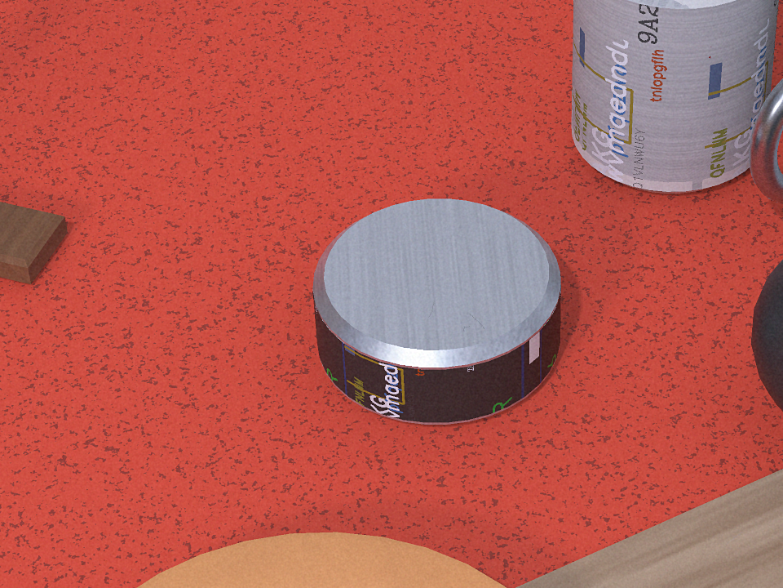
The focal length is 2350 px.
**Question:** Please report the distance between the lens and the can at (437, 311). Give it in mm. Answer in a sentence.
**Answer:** From the look of it, the can at (437, 311) is 788 mm from the camera.

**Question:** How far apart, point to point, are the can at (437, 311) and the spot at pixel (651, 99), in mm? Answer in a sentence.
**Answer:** The distance separating the can at (437, 311) and the spot at pixel (651, 99) is roughly 123 mm.

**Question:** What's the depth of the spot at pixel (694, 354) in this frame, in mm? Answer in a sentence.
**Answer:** The distance from the camera to the spot at pixel (694, 354) is 818 mm.

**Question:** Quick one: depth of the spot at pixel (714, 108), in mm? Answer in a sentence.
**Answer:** In this image, the depth of the spot at pixel (714, 108) is roughly 849 mm.

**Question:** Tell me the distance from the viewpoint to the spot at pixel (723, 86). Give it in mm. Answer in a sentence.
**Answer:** The spot at pixel (723, 86) is at a depth of 843 mm.

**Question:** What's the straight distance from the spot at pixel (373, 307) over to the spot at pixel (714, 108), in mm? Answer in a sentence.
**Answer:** The estimated distance from the spot at pixel (714, 108) to the spot at pixel (373, 307) is 153 mm.

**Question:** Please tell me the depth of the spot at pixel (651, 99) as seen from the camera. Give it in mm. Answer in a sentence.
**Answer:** Along the camera's viewing axis, the spot at pixel (651, 99) is 846 mm out.

